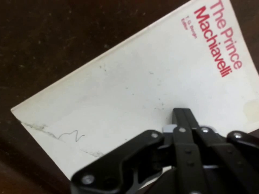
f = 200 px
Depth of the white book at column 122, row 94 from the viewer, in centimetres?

Maybe 16.8 centimetres.

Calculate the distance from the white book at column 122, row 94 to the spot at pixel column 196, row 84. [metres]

~0.064 metres

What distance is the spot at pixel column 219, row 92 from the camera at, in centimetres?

That's 16.8 centimetres.

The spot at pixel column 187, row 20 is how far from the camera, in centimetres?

I'd say 15.1 centimetres.

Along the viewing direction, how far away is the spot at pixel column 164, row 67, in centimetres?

16.1 centimetres, roughly.

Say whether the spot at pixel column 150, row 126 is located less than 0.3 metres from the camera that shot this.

Yes

